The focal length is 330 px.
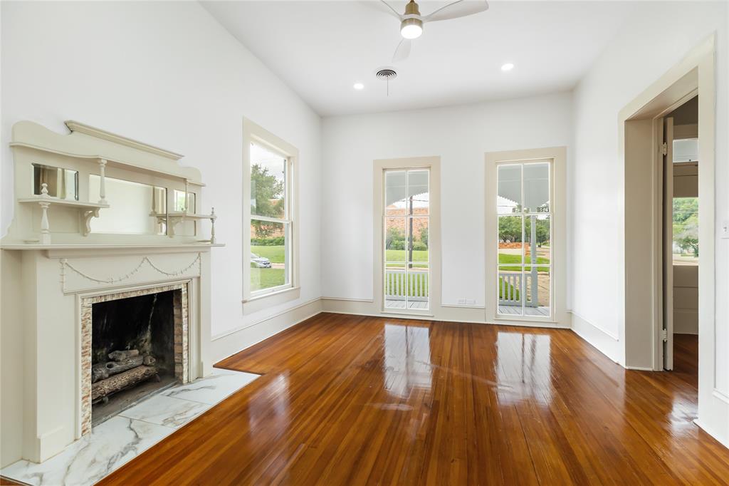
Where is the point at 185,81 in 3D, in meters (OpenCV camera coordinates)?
(-1.55, -1.39, 2.82)

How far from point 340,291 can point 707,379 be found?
422 centimetres

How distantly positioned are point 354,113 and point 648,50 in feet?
12.1

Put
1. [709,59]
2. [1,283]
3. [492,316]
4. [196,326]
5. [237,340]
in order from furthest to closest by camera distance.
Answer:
[492,316]
[237,340]
[196,326]
[709,59]
[1,283]

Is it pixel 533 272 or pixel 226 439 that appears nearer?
pixel 226 439

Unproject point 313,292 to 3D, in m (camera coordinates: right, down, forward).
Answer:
(-0.81, 0.79, 5.23)

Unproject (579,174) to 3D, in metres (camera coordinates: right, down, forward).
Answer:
(2.79, -0.89, 4.25)

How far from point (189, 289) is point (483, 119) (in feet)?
14.6

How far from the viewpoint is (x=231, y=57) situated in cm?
336

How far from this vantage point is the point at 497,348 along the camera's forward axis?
367 centimetres

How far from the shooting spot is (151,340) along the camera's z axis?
2.75 meters

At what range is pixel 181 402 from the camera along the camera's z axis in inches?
92.2

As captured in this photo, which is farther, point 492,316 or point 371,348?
point 492,316

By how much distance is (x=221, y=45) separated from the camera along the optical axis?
322 centimetres

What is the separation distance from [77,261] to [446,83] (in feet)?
13.9

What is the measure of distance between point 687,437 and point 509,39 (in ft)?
11.7

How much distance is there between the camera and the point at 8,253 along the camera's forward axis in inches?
66.0

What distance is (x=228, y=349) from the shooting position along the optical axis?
3299 millimetres

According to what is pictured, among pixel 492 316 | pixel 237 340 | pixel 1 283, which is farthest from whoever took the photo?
pixel 492 316

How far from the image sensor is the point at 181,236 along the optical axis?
275 cm

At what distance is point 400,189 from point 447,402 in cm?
353

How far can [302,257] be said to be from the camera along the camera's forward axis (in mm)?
4844
